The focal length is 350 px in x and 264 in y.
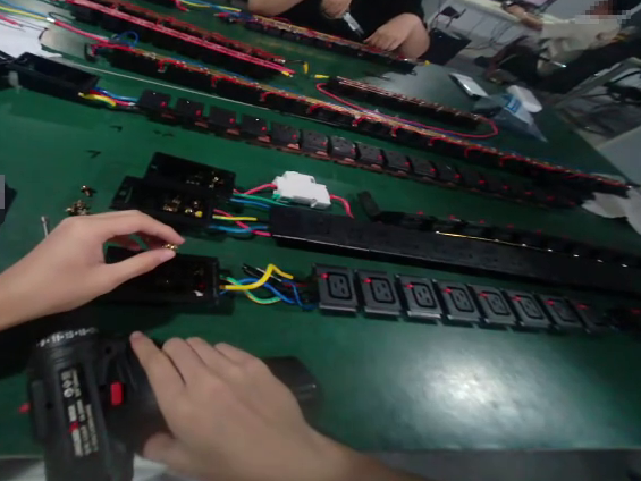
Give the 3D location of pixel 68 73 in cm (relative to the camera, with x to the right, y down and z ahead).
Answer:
(-35.4, -31.3, 38.6)

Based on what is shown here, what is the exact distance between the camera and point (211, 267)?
1.117 feet

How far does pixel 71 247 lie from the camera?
0.681ft

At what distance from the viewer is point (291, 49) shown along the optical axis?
0.89 m

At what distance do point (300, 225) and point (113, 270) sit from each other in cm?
23.9

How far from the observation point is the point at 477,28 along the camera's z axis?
4628 millimetres

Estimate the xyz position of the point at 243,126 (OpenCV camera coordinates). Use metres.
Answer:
(-0.115, -0.233, 0.512)

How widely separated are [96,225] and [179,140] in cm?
30.6

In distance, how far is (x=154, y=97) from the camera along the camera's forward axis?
1.442 feet

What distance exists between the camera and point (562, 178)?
0.94 meters

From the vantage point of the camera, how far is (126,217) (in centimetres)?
23.7

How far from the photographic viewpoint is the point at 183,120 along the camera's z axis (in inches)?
18.54

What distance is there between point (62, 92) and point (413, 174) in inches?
23.74

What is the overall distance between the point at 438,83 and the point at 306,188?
2.915ft

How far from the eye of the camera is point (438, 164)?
706 millimetres

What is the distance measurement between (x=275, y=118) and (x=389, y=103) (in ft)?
1.24

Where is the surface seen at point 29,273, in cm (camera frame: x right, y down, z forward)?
(-18.4, 3.3, 19.8)
